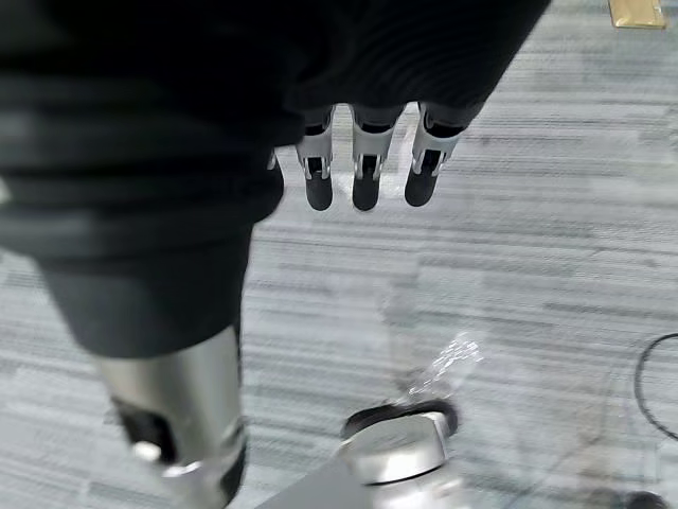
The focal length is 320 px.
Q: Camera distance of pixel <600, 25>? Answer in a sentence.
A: The camera depth at pixel <600, 25> is 63.6 cm.
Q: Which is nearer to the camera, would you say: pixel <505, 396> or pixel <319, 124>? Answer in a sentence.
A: Pixel <505, 396> and pixel <319, 124> differ in depth, and the closer of them is pixel <319, 124>.
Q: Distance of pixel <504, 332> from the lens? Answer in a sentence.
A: The camera is separated from pixel <504, 332> by 56.8 cm.
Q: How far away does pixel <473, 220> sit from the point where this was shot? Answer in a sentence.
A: Relative to the camera, pixel <473, 220> sits at a depth of 60.6 cm.
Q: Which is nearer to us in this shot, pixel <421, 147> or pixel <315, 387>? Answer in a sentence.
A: Of pixel <421, 147> and pixel <315, 387>, the lower depth value goes to pixel <421, 147>.
